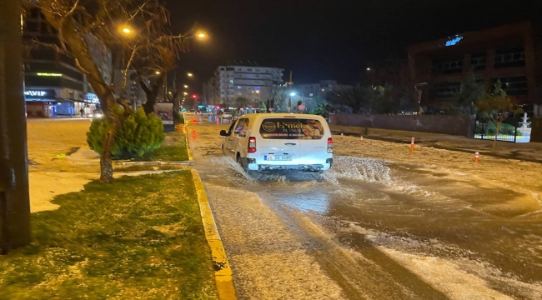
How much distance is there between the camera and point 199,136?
29.1 m

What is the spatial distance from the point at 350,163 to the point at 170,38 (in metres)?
7.38

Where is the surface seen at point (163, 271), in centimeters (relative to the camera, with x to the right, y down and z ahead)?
(-114, 129, 456)

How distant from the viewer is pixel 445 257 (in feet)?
18.2

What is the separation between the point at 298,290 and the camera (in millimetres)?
4465

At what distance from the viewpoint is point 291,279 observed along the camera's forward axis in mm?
4734

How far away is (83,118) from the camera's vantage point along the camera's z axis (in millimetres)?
66062

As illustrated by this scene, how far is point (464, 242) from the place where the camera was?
20.4 ft

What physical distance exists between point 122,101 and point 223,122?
156 ft

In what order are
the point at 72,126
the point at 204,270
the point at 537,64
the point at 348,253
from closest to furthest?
the point at 204,270 < the point at 348,253 < the point at 72,126 < the point at 537,64

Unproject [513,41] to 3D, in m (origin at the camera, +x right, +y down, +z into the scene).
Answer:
(30.81, -13.84, 54.41)

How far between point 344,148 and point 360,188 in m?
11.5

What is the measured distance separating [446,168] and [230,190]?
8.21 meters

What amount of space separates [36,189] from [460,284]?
7032mm

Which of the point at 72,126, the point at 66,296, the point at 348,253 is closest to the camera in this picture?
the point at 66,296

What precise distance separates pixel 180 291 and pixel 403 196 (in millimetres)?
6601

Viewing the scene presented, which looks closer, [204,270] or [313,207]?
[204,270]

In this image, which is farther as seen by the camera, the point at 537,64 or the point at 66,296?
the point at 537,64

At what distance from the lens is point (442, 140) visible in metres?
28.3

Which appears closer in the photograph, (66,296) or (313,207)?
(66,296)

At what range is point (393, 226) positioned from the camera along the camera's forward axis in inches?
276

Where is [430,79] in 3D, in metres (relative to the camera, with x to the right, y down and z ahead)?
(24.64, -10.87, 66.00)

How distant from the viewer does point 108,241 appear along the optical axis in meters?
5.43
